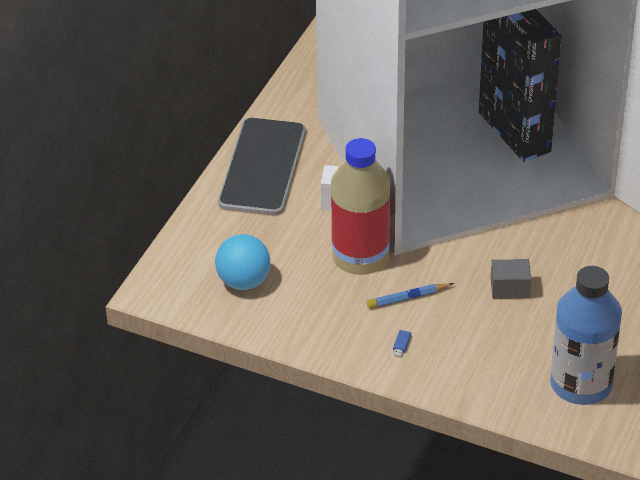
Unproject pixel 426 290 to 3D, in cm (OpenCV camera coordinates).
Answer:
(10.8, 5.1, 208.7)

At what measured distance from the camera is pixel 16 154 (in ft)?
7.587

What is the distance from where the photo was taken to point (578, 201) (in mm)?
2182

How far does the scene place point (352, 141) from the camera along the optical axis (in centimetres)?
204.2

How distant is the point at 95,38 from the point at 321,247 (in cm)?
45.3

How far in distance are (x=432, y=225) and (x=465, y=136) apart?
0.148 metres

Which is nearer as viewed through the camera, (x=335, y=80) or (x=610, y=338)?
(x=610, y=338)

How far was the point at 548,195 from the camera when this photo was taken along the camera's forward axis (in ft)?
7.178

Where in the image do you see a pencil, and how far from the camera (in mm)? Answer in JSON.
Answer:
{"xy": [405, 295], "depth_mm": 2082}

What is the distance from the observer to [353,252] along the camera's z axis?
2.095 m

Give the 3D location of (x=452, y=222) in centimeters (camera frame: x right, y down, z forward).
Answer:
(14.0, -1.8, 216.0)

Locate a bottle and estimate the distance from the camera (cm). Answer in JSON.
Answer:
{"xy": [360, 211], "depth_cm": 205.4}

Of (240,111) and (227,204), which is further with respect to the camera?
(240,111)

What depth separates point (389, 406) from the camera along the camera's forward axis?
6.575ft

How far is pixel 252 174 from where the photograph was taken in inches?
87.28

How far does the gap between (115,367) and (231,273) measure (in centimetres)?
72.9

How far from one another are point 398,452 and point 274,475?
0.187 meters

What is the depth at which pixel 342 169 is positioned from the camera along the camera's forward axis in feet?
6.726

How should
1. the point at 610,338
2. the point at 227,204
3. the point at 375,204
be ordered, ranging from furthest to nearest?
the point at 227,204, the point at 375,204, the point at 610,338
